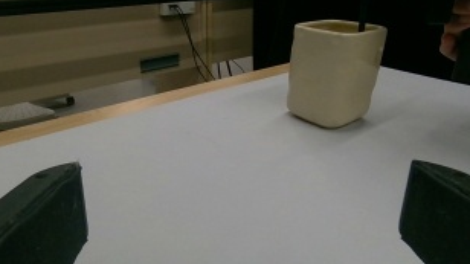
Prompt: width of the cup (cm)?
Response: Width-wise, the cup comes in at 9.9 cm.

